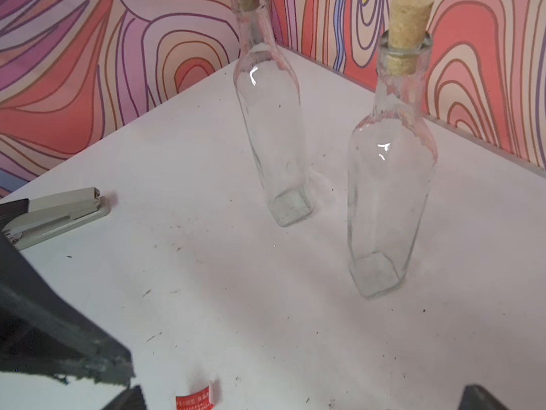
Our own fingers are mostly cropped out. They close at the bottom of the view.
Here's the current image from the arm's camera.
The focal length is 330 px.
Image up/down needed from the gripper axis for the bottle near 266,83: Up.
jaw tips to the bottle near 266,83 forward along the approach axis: 10 inches.
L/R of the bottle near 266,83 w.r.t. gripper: Left.
